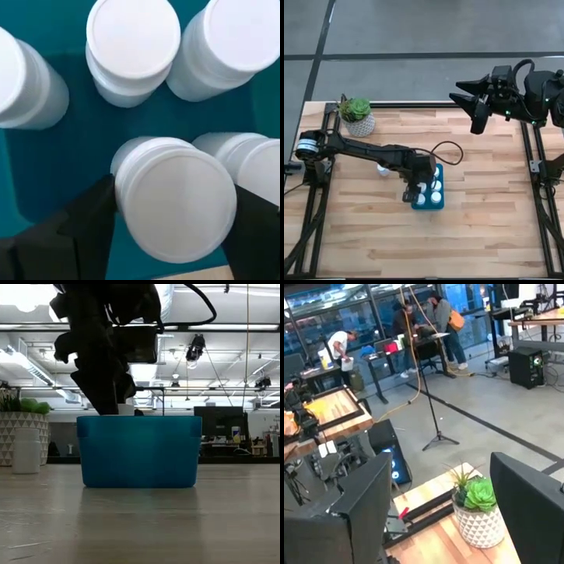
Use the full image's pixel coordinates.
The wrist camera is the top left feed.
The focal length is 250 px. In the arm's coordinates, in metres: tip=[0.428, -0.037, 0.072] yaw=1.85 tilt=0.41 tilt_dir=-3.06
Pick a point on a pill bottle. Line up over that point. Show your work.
Pill bottle: at (177, 203)
Going straight down, the gripper lands at: (163, 186)
Gap right in the image: about -0.002 m
Gap up in the image: about -0.002 m
Image right, in the arm's axes = (cos(yaw), sin(yaw)) = (cos(1.85), sin(1.85)) = (-0.276, 0.961)
Image up, in the arm's axes = (-sin(yaw), cos(yaw)) = (-0.961, -0.276)
Move = gap right * image right + gap up * image up = -0.002 * (-0.276, 0.961) + (-0.002) * (-0.961, -0.276) = (0.002, -0.001) m
Target = tip + move = (0.428, -0.037) + (0.002, -0.001) = (0.430, -0.038) m
Distance to move = sqrt(0.002^2 + (-0.001)^2) = 0.002 m
Already lined up (within 0.02 m)? 0.002 < 0.02, so yes
